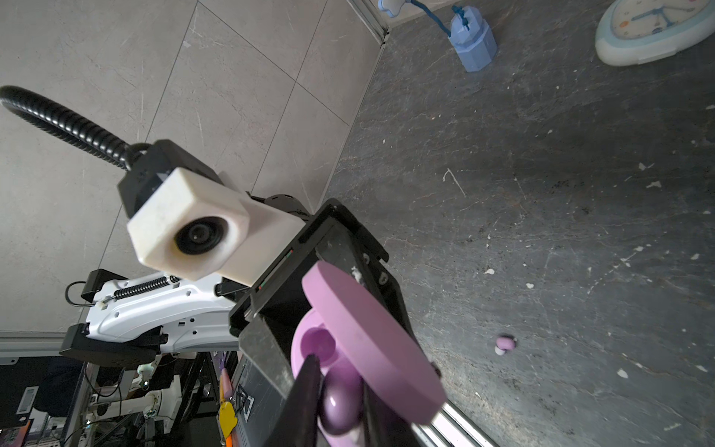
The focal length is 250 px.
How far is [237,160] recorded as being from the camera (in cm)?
66.2

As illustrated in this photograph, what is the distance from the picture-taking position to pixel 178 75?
54.5cm

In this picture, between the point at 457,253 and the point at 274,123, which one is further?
the point at 274,123

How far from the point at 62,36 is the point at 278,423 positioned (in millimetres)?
704

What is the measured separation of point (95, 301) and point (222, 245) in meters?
0.336

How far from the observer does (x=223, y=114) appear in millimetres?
615

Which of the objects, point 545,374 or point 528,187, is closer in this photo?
point 545,374

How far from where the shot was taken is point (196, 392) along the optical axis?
1.097m

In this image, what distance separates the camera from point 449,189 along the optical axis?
0.470 metres

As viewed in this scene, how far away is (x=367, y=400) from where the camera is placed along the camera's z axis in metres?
0.072

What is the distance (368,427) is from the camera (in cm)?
6.6

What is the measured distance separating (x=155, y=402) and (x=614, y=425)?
1.407 meters

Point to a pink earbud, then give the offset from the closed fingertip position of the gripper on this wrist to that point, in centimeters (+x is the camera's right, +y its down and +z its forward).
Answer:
(340, 402), offset (0.0, 0.6, -0.9)

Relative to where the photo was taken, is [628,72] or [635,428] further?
[628,72]

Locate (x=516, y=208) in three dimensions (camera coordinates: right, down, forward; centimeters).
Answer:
(26.7, -2.3, 38.3)

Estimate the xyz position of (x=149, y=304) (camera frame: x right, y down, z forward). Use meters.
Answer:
(-0.224, 0.087, 0.290)

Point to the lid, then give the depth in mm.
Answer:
(368, 348), 70 mm

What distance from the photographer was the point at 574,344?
30.1 centimetres
